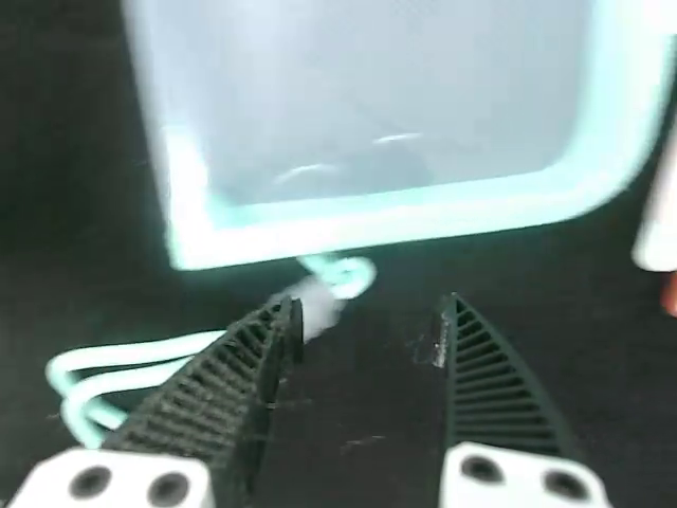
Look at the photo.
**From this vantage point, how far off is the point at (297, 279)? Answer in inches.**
6.5

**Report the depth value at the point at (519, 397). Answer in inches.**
3.7

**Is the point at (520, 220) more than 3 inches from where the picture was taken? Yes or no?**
Yes.

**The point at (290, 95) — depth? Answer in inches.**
5.5

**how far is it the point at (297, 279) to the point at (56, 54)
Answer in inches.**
3.9

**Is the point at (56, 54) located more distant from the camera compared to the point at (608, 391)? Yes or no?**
No.

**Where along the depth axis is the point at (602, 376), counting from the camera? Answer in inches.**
6.6

